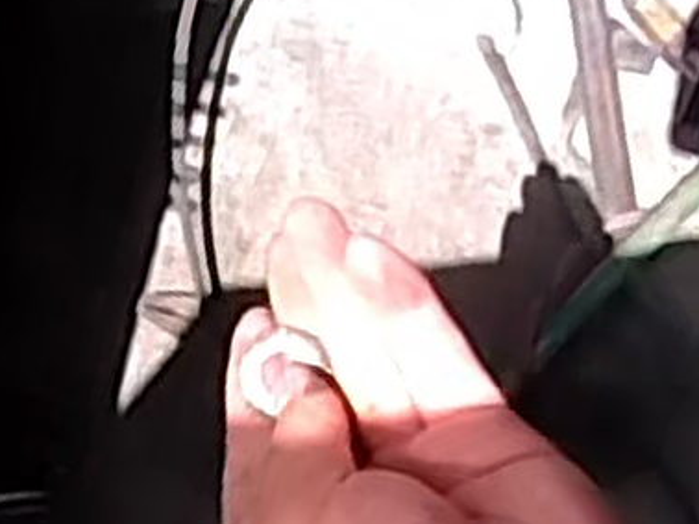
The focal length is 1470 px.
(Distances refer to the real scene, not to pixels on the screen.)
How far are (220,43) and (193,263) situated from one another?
0.155 metres

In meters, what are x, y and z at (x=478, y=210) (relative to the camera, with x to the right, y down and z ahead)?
(0.080, -0.032, 0.919)

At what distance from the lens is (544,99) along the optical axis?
3.060 ft

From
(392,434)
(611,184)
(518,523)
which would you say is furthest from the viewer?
(611,184)

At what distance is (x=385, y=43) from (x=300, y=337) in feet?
2.008

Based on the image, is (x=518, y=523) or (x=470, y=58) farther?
(x=470, y=58)

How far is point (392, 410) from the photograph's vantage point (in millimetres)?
363

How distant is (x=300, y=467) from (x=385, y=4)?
2.227ft

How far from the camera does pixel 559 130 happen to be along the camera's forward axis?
923 mm

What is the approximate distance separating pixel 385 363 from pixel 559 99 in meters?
0.594

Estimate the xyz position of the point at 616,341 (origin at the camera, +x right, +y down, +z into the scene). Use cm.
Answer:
(15.9, 4.7, 86.8)

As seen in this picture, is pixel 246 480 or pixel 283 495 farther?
pixel 246 480

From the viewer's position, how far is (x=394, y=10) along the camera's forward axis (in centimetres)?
97.1

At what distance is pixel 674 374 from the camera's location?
2.850 feet

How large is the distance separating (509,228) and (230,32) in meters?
0.232

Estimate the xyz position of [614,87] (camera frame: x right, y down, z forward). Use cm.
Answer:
(16.3, -10.7, 90.3)

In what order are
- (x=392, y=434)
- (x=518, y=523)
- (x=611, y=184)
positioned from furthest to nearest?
(x=611, y=184) > (x=392, y=434) > (x=518, y=523)

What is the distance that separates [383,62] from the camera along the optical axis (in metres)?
0.964

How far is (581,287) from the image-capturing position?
0.827 metres

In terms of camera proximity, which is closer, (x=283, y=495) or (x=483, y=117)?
(x=283, y=495)

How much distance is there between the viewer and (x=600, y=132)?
90.9 cm

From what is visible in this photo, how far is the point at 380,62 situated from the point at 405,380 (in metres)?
0.623

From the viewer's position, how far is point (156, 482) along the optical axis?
92.7 cm
